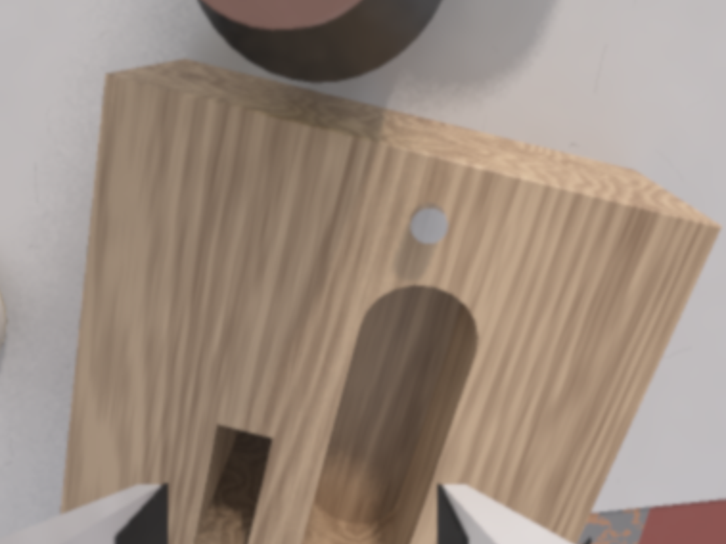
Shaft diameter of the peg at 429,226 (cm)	0.9
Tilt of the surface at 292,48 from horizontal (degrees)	68
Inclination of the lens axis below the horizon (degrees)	70
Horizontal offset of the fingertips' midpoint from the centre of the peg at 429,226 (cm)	7.0
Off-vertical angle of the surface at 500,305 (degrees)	90
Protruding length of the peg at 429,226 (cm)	0.6
